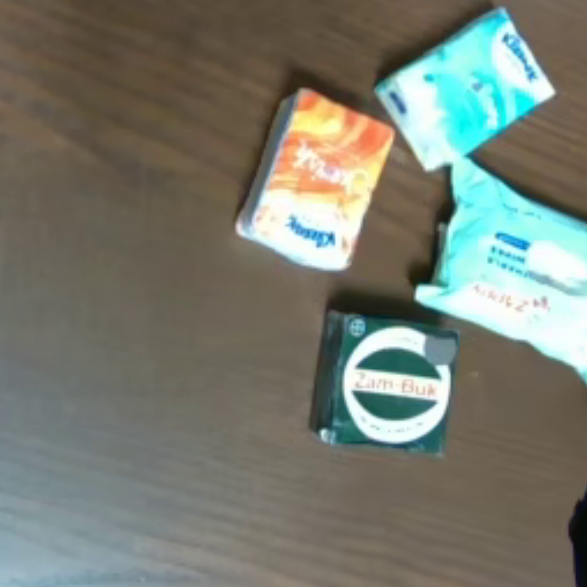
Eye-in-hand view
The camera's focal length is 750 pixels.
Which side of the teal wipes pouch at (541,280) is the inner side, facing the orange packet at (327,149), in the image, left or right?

Left.

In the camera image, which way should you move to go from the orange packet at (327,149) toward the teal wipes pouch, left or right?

Right.

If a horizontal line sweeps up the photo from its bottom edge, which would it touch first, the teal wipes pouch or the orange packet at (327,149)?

The teal wipes pouch.

